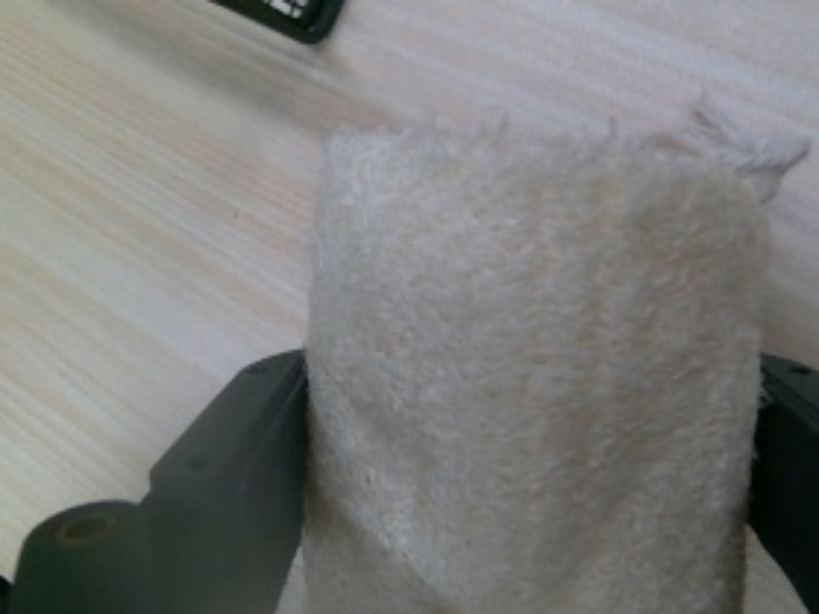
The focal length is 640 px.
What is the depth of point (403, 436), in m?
0.07
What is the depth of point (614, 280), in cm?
6.7
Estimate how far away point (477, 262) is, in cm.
6.8
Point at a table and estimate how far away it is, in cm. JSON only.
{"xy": [63, 221], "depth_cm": 17.6}
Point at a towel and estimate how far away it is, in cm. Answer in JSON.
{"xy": [532, 427], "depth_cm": 7.0}
